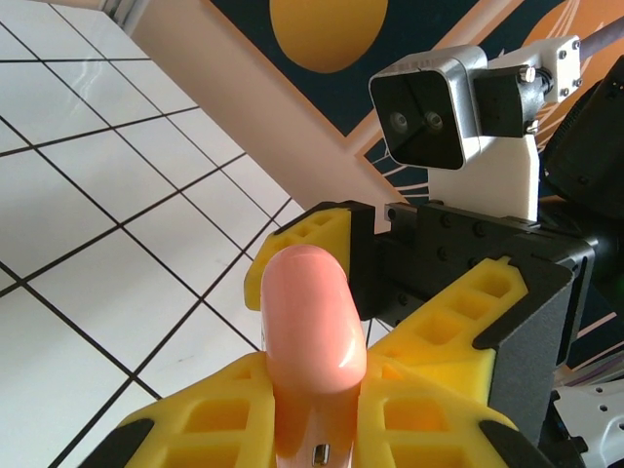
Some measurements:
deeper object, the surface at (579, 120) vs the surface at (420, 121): The surface at (579, 120)
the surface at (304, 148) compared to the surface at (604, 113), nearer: The surface at (604, 113)
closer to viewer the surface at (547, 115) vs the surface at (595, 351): The surface at (547, 115)
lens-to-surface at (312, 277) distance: 8.3 cm
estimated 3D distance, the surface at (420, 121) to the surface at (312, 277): 9.8 cm
